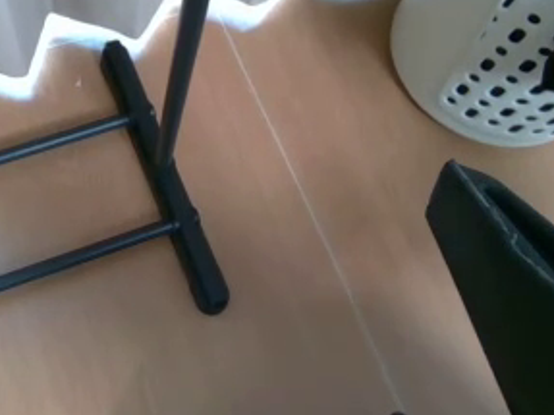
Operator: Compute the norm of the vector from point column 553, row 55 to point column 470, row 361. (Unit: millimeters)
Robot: The distance of point column 553, row 55 from point column 470, row 361 is about 388 mm.
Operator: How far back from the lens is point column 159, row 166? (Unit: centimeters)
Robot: Point column 159, row 166 is at a depth of 81 cm.
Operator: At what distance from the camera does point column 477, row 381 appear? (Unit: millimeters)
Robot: The range from the camera to point column 477, row 381 is 858 mm.
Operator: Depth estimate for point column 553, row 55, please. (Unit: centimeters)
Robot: The distance between the lens and point column 553, row 55 is 71 cm.
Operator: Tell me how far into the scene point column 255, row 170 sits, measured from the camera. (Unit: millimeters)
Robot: Relative to the camera, point column 255, row 170 sits at a depth of 885 mm.
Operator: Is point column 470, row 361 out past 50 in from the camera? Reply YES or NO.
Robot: NO
